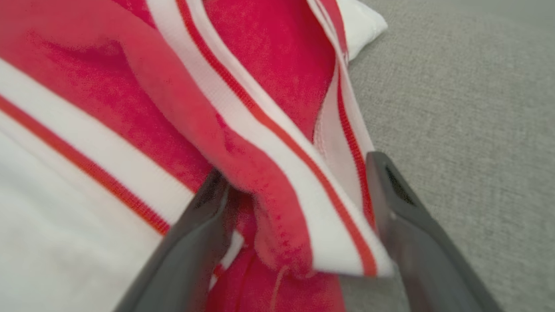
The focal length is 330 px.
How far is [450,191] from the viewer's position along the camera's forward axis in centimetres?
11.6

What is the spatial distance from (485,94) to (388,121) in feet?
0.18

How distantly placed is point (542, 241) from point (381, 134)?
0.07m

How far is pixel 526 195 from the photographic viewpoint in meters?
0.11

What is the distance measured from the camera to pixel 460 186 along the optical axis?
117 millimetres

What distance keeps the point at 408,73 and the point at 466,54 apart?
43mm

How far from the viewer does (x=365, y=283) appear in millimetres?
98

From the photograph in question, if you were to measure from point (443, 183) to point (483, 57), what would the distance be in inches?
3.91

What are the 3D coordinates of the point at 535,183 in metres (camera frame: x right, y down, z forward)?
(0.100, 0.011, 0.116)

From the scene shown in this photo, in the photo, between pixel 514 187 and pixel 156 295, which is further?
pixel 514 187

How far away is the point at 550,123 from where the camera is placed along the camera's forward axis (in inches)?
5.33

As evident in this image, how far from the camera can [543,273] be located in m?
0.10

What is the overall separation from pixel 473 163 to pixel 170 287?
11.6cm

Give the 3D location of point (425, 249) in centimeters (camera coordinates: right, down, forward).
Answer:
(3.2, 2.0, 6.9)

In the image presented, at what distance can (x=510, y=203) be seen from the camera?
0.365 ft

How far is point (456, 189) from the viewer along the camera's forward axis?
11.6 cm

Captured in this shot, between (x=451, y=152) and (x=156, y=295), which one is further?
(x=451, y=152)

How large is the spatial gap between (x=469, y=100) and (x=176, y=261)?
0.473 ft

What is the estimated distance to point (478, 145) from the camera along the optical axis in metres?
0.13

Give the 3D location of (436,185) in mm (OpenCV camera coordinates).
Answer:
(59, 11, 118)
